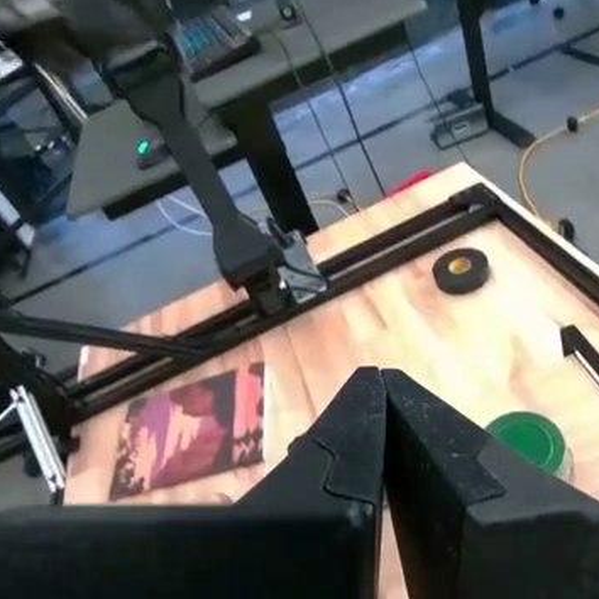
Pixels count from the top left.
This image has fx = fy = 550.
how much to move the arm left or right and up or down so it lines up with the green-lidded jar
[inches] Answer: You'd go 3.7 inches right and 4.6 inches down.
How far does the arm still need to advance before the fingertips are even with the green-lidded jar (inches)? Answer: Still 6.1 inches.
